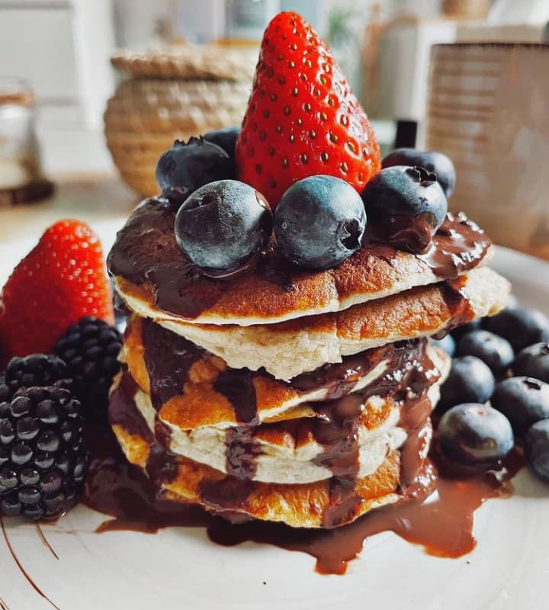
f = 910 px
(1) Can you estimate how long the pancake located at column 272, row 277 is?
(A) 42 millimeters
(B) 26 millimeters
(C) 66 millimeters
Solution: C
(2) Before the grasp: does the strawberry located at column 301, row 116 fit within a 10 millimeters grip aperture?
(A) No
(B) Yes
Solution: A
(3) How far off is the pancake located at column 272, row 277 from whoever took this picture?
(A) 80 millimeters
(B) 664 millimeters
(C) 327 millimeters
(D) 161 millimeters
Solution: D
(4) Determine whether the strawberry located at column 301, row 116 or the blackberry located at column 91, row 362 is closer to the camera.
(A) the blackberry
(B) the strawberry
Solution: B
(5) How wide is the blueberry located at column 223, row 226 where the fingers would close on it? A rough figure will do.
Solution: 16 millimeters.
